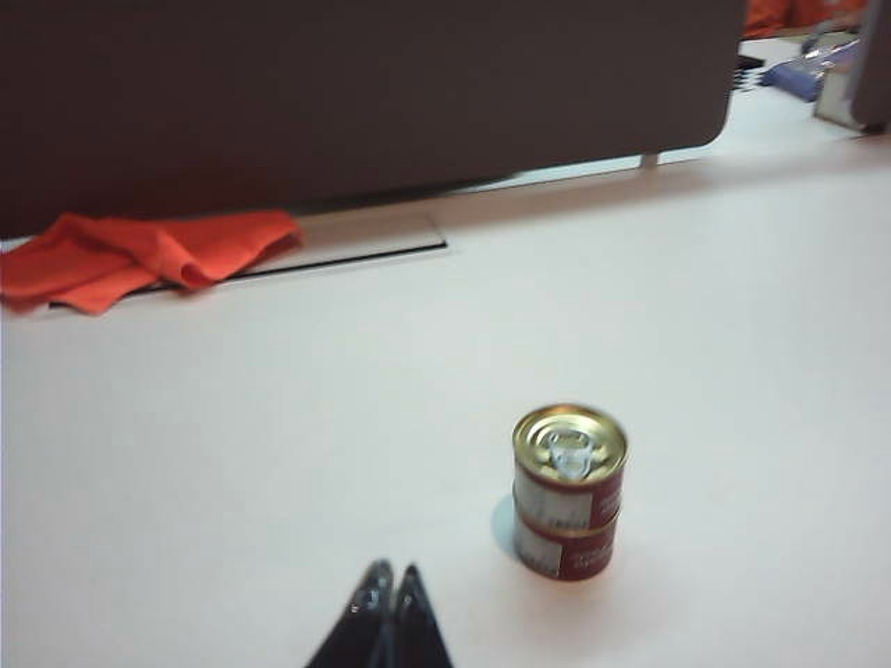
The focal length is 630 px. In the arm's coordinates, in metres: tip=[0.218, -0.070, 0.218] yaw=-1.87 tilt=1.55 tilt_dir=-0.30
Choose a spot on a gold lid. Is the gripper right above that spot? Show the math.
Gold lid: at (567, 444)
Spot straight below the gripper: below the picture
Gap right in the picture ≈ 0.054 m
Gap up in the picture ≈ 0.174 m
Picture right, in the arm's axes = (cos(yaw), sin(yaw)) = (cos(-1.87), sin(-1.87)) = (-0.295, -0.956)
Picture up, in the arm's axes = (-sin(yaw), cos(yaw)) = (0.956, -0.295)
Move = gap right * picture right + gap up * picture up = 0.054 * (-0.295, -0.956) + 0.174 * (0.956, -0.295) = (0.150, -0.103) m
Target = tip + move = (0.218, -0.070) + (0.150, -0.103) = (0.368, -0.173) m
Length of the move = sqrt(0.150^2 + (-0.103)^2) = 0.182 m
Lined up (within 0.02 m)? 0.182 >= 0.02, so no
